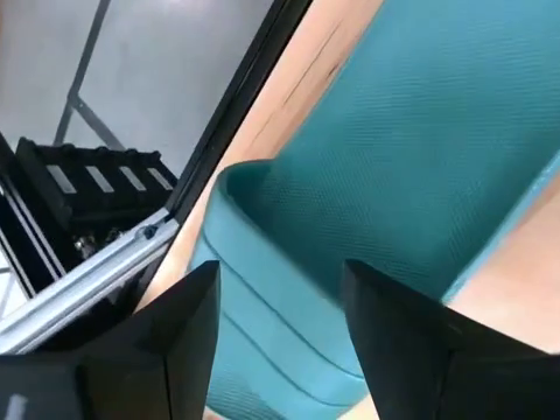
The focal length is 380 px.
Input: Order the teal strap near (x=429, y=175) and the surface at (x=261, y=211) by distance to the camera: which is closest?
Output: The teal strap near (x=429, y=175) is closer to the camera.
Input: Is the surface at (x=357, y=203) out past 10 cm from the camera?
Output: yes
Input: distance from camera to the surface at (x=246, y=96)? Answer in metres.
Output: Estimated at 0.227 m.
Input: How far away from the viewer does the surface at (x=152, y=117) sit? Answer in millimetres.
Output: That's 1475 mm.
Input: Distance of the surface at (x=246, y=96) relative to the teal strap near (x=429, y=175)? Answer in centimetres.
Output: 12.2 cm or so.
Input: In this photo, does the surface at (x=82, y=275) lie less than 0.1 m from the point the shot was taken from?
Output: no
